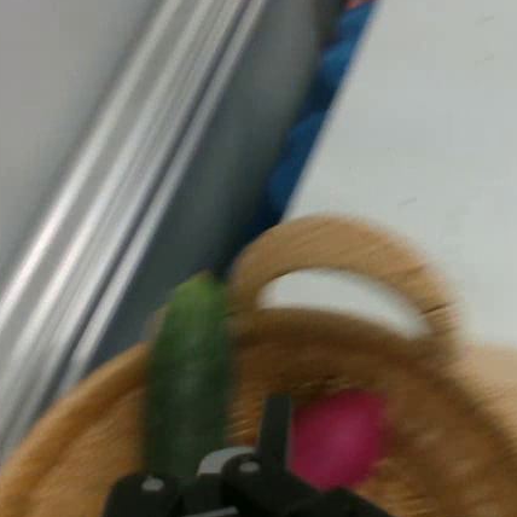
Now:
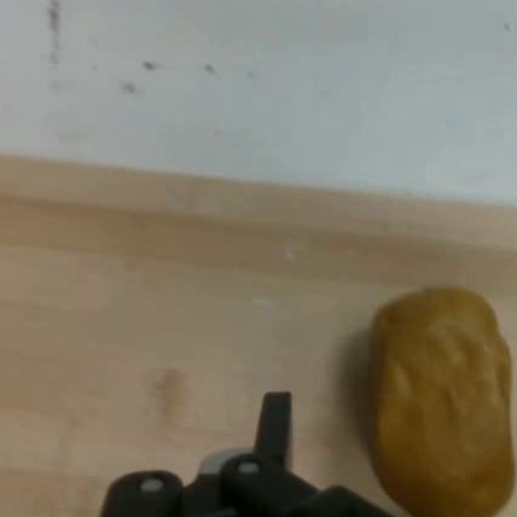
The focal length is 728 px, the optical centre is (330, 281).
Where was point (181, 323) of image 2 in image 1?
out of view
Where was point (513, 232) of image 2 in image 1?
out of view
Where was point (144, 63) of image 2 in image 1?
out of view
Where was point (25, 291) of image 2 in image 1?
out of view
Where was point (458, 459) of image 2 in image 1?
out of view
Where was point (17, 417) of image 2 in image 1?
out of view
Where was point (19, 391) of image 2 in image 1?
out of view
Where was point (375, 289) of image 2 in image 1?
out of view
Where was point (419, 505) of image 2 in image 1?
out of view
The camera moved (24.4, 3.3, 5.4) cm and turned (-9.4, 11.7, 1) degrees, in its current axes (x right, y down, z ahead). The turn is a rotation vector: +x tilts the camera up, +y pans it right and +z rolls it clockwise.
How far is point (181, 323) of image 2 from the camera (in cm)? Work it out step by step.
Match in image 1: out of view, so can't triangulate
Depth by eye: about 32.9 cm
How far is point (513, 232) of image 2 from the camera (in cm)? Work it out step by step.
Match in image 1: out of view, so can't triangulate
Depth by eye: about 34.2 cm
